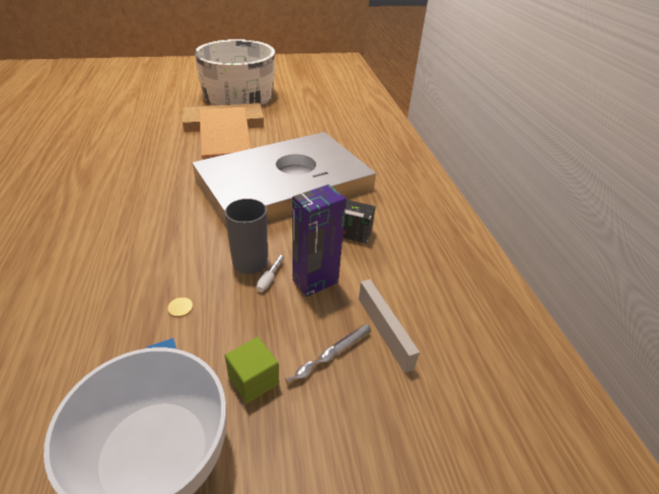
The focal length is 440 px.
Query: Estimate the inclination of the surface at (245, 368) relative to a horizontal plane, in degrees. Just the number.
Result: 0
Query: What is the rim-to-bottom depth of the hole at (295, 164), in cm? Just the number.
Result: 1.7
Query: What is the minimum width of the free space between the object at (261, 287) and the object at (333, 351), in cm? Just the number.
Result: 9.0
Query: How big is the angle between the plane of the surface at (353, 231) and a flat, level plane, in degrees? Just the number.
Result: 90
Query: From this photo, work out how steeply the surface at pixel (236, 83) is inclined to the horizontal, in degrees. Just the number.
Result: 87
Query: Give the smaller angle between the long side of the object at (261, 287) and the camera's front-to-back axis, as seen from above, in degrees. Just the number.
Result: 18
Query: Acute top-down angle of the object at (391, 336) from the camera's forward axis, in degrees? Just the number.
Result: 26
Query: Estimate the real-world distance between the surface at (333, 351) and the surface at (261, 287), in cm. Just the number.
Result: 9.8
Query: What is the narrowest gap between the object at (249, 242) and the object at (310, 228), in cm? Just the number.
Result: 3.3
